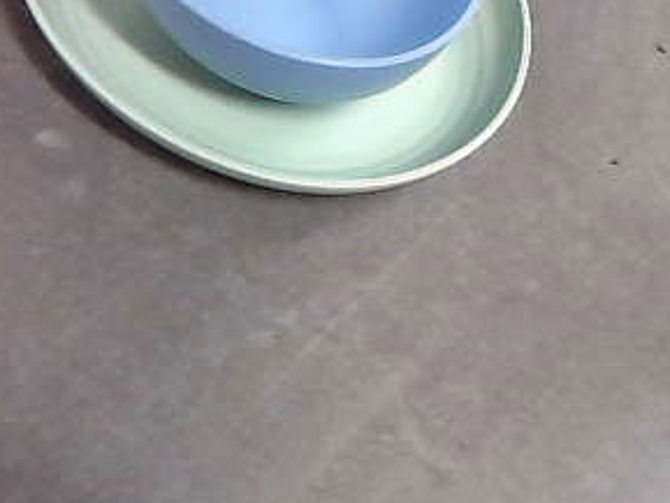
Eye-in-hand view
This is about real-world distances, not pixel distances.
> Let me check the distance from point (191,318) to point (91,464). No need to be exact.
6 centimeters
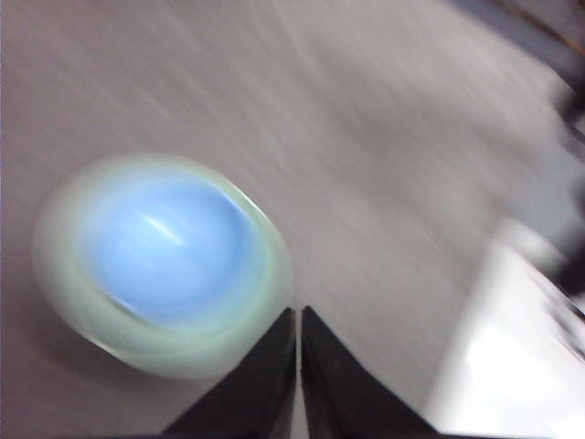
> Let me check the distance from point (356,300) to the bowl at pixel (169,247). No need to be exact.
19 centimeters
